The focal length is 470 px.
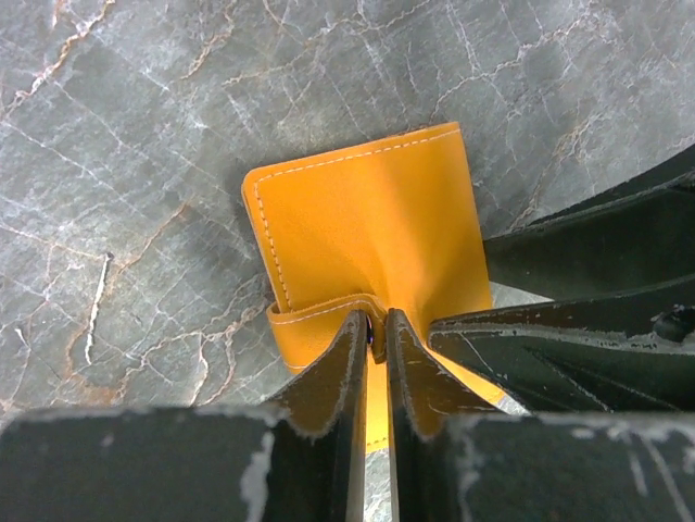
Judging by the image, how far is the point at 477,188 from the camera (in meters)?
0.17

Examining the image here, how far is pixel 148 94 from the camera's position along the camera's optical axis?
0.456ft

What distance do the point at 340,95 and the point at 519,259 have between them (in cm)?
8.2

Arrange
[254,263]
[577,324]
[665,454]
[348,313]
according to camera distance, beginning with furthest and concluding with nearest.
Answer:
[254,263], [348,313], [577,324], [665,454]

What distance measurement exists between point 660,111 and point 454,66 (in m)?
0.10

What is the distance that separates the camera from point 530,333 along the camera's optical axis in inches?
4.72

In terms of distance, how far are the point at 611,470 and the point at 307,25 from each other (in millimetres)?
149

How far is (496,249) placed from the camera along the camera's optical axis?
0.534ft

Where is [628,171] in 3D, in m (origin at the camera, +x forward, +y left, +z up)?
(0.195, -0.122, 0.039)

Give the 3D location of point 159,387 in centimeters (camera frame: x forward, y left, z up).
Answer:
(15.7, 6.1, -4.1)

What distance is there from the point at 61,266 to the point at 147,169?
0.123 feet

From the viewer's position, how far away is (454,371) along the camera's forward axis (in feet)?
0.55

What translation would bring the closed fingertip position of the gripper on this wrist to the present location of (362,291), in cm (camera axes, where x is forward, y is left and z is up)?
(0.1, 0.5, 0.9)

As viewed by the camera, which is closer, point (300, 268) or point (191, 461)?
point (191, 461)

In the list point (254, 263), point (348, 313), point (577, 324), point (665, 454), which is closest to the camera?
point (665, 454)

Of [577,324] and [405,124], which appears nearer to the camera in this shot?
[577,324]

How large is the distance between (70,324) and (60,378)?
17 mm

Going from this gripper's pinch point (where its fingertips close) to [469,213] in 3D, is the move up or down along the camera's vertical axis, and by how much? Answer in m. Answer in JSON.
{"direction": "up", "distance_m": 0.035}

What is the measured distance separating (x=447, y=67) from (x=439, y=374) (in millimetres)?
116

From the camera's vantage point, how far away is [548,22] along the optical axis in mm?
170

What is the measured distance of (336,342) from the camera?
0.369ft

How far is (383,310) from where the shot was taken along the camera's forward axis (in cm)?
15.0

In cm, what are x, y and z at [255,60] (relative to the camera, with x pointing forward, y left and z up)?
(14.5, 2.8, 6.1)

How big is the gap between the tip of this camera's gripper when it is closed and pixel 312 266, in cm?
2.7

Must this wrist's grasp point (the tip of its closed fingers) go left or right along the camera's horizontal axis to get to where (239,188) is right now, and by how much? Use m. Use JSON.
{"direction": "left", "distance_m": 0.043}

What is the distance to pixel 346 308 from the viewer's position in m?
0.15

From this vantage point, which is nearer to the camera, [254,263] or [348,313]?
[348,313]
